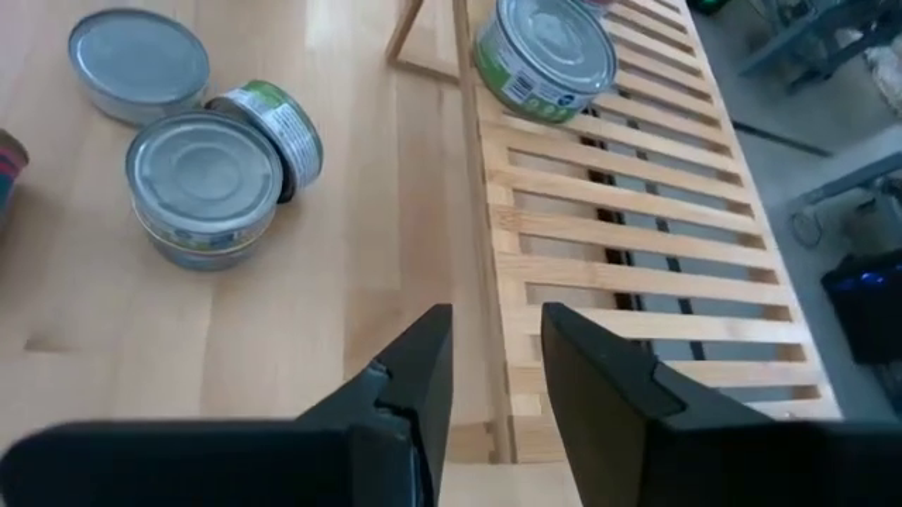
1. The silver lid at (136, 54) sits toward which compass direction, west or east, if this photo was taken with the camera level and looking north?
West.
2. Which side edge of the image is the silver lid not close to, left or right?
Right.
